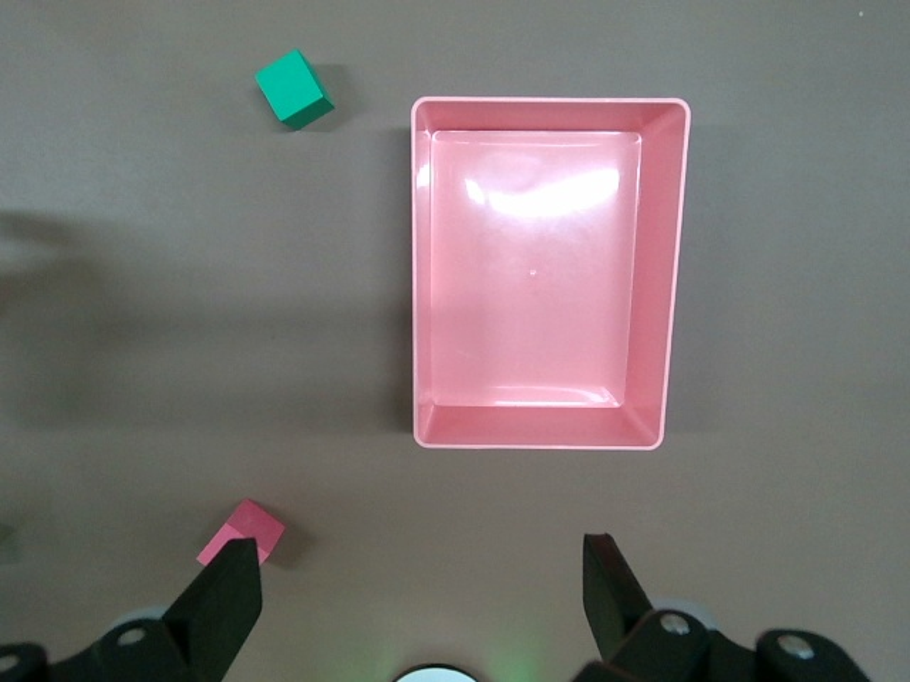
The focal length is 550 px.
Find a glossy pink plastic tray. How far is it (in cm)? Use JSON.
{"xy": [548, 199], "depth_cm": 58.0}
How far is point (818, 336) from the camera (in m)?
0.605
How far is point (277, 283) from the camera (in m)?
0.605
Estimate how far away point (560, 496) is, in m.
0.652
